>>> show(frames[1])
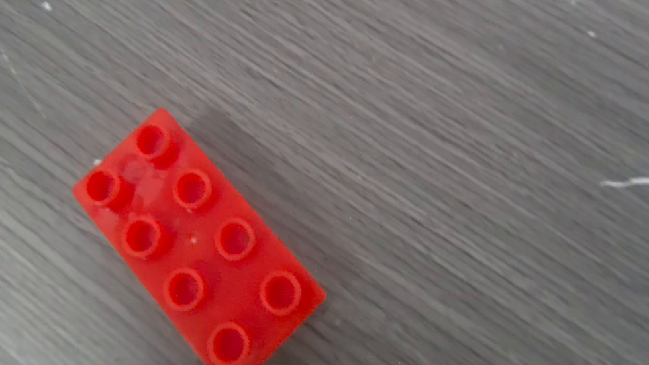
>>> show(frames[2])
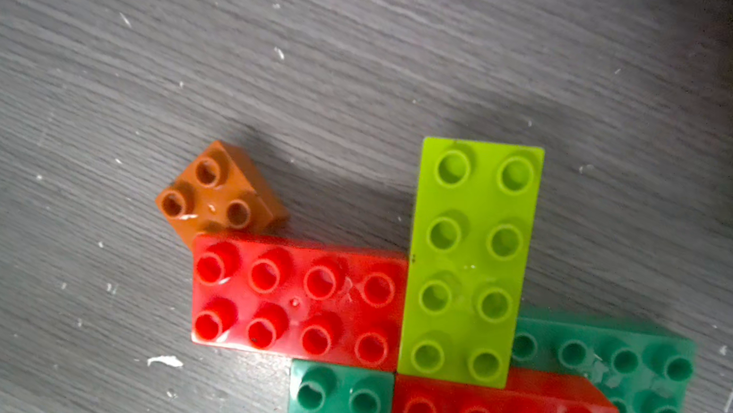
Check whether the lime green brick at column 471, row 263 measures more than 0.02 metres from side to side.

Yes.

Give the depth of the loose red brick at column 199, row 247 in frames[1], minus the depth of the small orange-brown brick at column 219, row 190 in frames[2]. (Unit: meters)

-0.021

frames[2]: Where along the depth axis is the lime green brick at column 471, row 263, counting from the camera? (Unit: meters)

0.095

